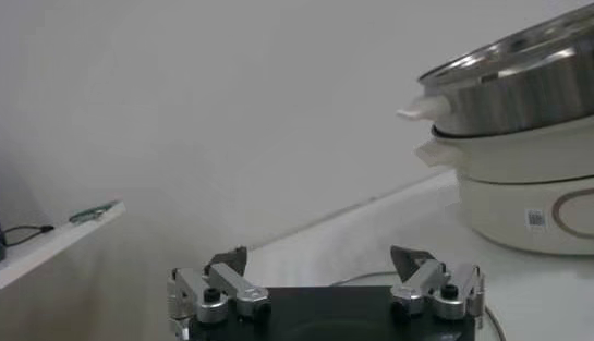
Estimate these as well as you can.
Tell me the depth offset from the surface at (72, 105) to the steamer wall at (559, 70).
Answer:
-0.409 metres.
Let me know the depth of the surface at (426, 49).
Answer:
0.698 metres.
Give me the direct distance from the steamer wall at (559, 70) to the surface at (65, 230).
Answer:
0.666 metres.
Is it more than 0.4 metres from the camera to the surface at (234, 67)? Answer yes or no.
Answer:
Yes.
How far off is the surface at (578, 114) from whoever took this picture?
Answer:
0.305 metres.
